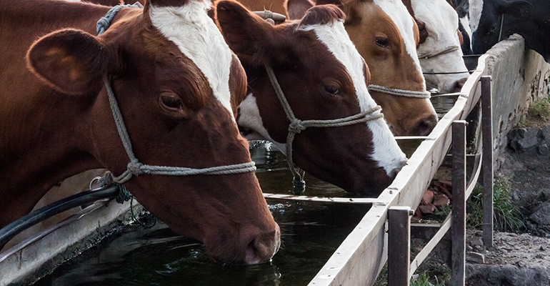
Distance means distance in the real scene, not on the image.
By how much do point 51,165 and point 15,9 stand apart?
2.25 feet

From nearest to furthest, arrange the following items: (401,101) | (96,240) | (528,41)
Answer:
(96,240) < (401,101) < (528,41)

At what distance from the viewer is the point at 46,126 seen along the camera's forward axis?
301 cm

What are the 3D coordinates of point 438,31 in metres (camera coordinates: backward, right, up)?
(-6.34, 1.40, 0.96)

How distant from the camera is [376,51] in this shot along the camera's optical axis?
493 cm

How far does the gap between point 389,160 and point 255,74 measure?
882 mm

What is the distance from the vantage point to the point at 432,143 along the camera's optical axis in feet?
11.3

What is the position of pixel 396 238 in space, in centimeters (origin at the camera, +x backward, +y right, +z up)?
(-251, 41, -32)

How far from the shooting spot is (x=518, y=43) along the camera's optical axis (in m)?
8.52

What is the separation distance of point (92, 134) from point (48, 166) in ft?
1.01

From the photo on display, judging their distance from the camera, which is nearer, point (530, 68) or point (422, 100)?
point (422, 100)

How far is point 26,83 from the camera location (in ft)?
9.88

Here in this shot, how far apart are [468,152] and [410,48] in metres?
1.60

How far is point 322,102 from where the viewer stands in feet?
13.0

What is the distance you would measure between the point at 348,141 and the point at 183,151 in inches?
52.3

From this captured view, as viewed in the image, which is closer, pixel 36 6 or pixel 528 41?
pixel 36 6

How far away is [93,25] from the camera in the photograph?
123 inches

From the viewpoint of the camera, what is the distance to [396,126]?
15.8 feet

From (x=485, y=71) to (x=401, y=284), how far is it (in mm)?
3635

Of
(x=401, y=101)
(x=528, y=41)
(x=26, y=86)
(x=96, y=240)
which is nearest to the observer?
(x=26, y=86)

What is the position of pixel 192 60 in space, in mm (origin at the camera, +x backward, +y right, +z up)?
(-2766, -308, 308)

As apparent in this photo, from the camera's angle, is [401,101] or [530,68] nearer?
[401,101]

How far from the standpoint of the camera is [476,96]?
5.32 meters
